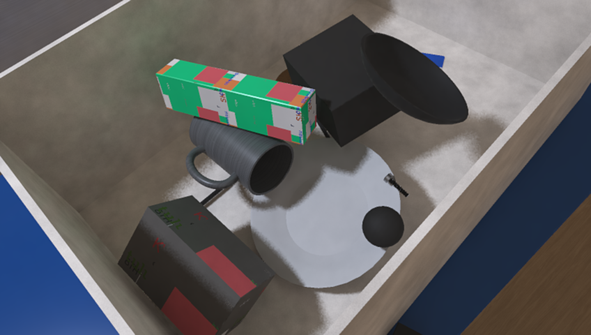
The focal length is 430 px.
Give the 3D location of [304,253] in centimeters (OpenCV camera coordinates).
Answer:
(1.1, 10.1, 50.8)

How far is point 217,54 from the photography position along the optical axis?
604 mm

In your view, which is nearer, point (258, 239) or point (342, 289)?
point (342, 289)

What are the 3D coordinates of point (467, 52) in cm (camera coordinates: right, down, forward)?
(27.0, -18.0, 67.7)

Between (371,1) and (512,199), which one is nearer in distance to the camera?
(512,199)

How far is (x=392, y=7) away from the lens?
74.2 cm

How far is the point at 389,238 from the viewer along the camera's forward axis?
1.406 ft

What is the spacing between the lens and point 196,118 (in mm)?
529

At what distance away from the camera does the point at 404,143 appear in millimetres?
591

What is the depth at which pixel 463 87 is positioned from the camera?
0.637 meters

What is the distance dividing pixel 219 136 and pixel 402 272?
28.5cm

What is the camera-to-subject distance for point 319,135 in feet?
2.015

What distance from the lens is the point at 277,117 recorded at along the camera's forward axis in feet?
1.492

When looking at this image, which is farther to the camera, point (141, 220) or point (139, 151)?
point (139, 151)

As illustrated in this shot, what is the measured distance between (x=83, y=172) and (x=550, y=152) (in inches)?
23.77

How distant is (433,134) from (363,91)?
0.578 feet

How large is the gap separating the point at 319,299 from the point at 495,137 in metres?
0.321
